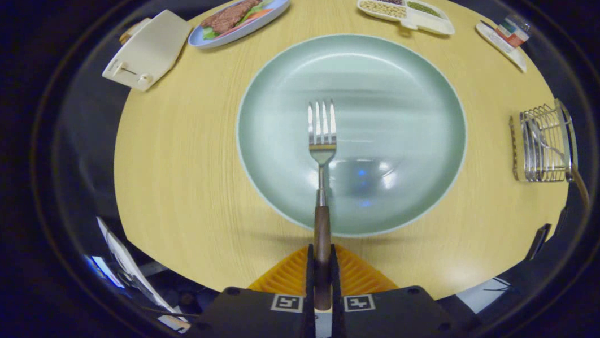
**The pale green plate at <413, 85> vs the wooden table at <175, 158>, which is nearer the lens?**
pale green plate

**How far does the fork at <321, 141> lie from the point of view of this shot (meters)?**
0.151

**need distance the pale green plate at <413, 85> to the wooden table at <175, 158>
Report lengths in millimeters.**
293

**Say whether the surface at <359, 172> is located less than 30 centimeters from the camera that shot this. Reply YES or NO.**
YES

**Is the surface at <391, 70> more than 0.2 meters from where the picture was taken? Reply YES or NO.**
NO

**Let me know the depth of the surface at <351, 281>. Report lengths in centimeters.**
8.2

